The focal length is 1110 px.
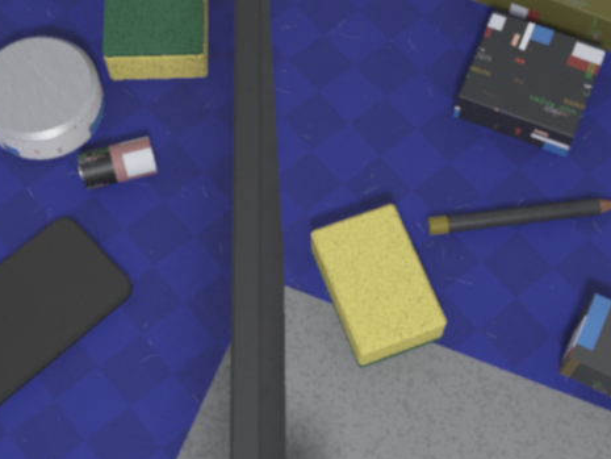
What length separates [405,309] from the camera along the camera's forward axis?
0.71 meters

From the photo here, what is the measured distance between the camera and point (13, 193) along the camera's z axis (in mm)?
777

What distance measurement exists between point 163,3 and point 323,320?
258mm

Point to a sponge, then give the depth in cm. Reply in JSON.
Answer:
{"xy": [377, 286], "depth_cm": 71.3}

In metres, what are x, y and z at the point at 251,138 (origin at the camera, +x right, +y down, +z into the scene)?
(-0.015, -0.025, 0.306)

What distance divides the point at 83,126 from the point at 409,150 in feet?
0.75

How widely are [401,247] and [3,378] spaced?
0.887 feet

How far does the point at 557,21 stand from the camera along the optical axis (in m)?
0.82

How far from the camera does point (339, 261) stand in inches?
28.35

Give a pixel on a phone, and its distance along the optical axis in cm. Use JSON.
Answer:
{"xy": [7, 329], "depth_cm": 72.8}

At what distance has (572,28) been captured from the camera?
0.82 metres

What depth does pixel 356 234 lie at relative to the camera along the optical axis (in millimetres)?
728

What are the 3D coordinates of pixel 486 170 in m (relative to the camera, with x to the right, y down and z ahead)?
(0.128, -0.042, 0.783)

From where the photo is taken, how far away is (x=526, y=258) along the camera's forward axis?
0.76m

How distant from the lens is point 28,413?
713mm

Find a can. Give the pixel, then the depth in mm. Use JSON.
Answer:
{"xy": [40, 97], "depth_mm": 768}

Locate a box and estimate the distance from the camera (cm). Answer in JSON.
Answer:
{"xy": [598, 7], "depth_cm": 79.7}

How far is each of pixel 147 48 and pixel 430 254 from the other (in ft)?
0.81
